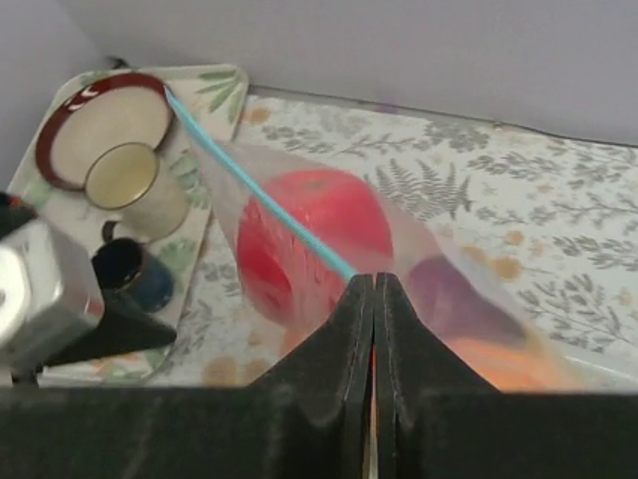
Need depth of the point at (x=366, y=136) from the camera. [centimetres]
Approximately 73.5 centimetres
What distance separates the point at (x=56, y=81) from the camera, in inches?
Approximately 35.1 inches
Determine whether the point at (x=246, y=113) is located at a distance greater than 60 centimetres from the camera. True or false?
True
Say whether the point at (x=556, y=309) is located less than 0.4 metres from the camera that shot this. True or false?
False
